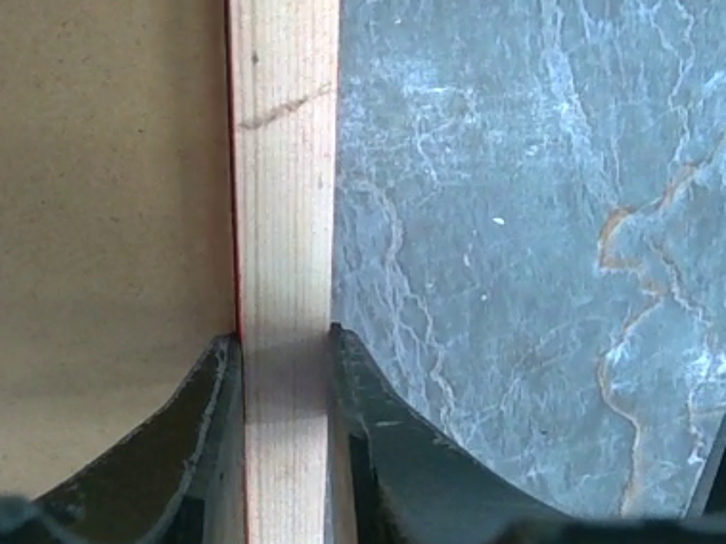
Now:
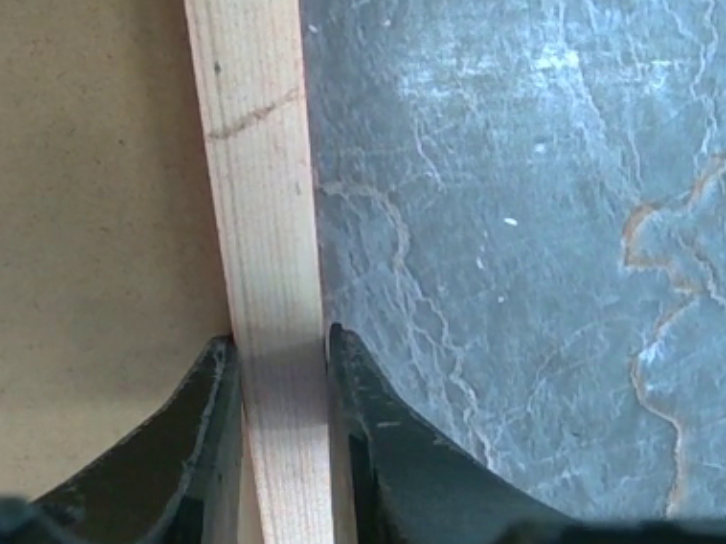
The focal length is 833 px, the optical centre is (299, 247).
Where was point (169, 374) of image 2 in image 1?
[165, 371]
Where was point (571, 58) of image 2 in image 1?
[565, 65]
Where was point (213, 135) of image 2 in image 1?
[243, 125]
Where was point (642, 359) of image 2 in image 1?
[609, 358]
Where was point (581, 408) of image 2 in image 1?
[550, 407]
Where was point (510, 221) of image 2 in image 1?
[498, 220]
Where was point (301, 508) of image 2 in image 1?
[290, 508]
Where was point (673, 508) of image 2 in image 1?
[627, 506]
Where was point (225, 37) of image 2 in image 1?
[257, 20]
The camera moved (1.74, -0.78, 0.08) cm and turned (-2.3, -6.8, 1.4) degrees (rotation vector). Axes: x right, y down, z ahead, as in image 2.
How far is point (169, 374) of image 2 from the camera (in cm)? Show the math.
In image 1: (165, 371)
Lens distortion: small
With the camera's turn undone = (165, 371) rotated by (2.3, 6.8, -1.4) degrees = (268, 338)
Parallax in x = 268 - 169 = 99 px
Pixels from centre = 268 - 299 = -31 px
Depth = (focal length * move right - pixels from centre * move ahead) / parallax = (833 * 1.74 - (-31) * 0.08) / 99 = (1449.42 - (-2.48)) / 99 = 1451.9 / 99 = 14.7 cm
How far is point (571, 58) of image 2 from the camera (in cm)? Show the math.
In image 1: (565, 65)
Lens distortion: small
With the camera's turn undone = (565, 65) rotated by (2.3, 6.8, -1.4) degrees = (677, 12)
Parallax in x = 677 - 571 = 106 px
Pixels from centre = 677 - 299 = 378 px
Depth = (focal length * move right - pixels from centre * move ahead) / parallax = (833 * 1.74 - 378 * 0.08) / 106 = (1449.42 - 30.24) / 106 = 1419.18 / 106 = 13.4 cm
